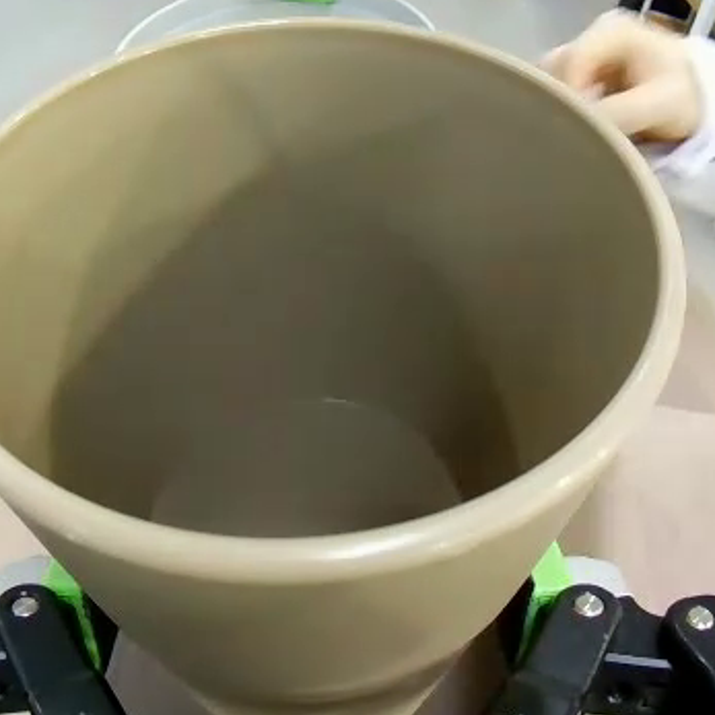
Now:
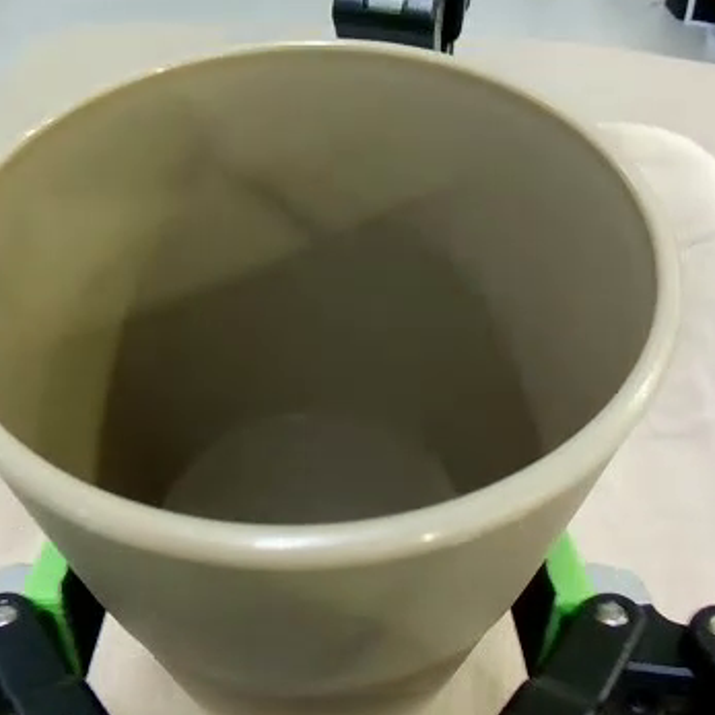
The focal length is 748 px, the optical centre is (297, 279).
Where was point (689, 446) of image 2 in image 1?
hidden
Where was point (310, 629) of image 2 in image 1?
on the gripper
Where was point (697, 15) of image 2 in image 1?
hidden
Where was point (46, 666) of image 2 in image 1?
on the gripper
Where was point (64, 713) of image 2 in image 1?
on the gripper
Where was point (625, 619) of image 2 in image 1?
on the gripper
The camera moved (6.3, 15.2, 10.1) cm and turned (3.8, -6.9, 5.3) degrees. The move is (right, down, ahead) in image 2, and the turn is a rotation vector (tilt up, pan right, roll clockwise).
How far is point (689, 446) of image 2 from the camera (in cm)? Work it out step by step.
In image 1: hidden, so can't triangulate
Estimated depth ≈ 22.3 cm
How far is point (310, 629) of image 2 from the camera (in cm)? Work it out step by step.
In image 1: it moves with the camera, so can't triangulate
Estimated depth ≈ 6.6 cm
